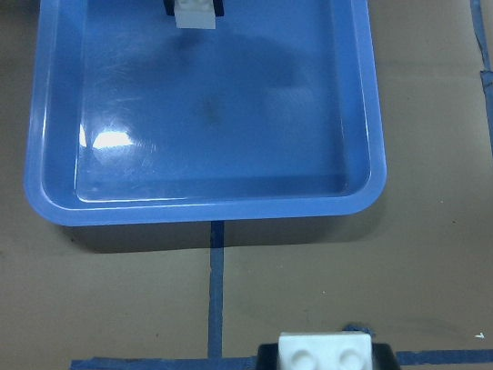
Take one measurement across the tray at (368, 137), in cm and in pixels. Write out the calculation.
Actual span ~ 26.1 cm
Edge pixels: (29, 123), (381, 123)
Span in the image = 381 - 29 = 352 px
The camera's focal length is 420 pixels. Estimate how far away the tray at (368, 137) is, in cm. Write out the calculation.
Distance from the camera = focal length * actual span / span in the image = 420 * 26.1 / 352 = 31.1 cm
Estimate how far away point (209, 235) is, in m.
0.329
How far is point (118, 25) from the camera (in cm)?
36.7
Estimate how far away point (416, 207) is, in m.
0.347
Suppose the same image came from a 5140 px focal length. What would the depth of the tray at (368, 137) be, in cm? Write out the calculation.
Distance from the camera = focal length * actual span / span in the image = 5140 * 26.1 / 352 = 381.1 cm
